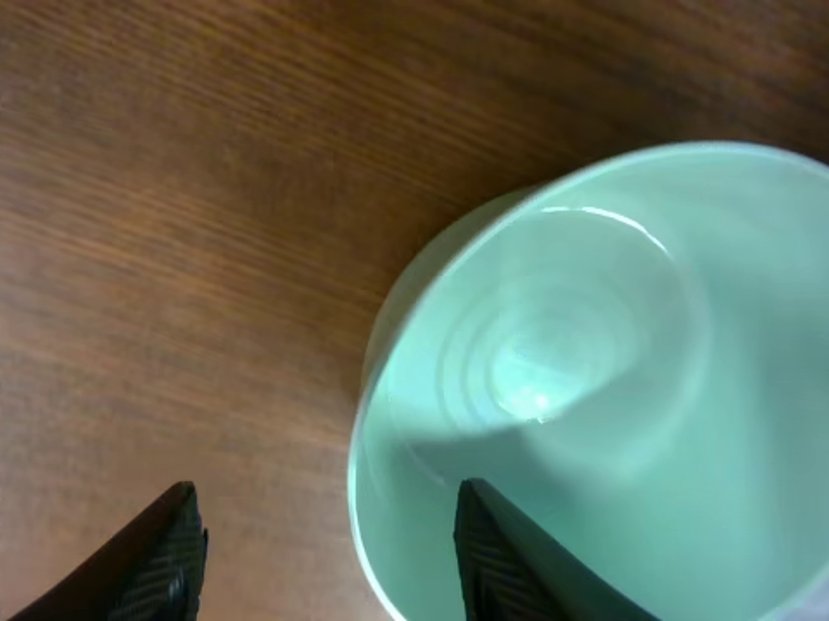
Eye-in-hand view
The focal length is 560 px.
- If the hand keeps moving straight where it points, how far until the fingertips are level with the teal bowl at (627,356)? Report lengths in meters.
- 0.056 m
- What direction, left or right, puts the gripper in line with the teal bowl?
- right
